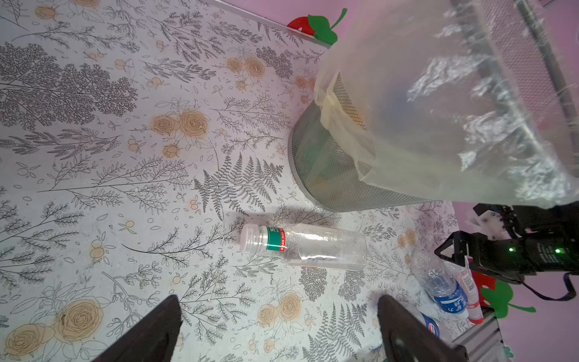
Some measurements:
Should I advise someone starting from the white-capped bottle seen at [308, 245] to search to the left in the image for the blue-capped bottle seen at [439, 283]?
no

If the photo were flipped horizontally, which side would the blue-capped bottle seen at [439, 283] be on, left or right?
left

